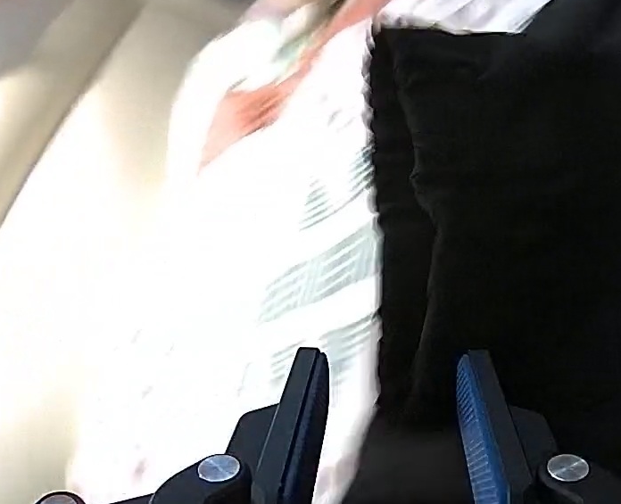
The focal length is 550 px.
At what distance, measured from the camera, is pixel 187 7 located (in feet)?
5.138

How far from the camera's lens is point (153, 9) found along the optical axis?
1.530m

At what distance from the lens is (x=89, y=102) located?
54.42 inches

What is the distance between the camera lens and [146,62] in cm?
147.3

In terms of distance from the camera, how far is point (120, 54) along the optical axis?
4.727 ft

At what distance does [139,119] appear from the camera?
4.700 ft

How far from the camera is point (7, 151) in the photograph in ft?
4.156
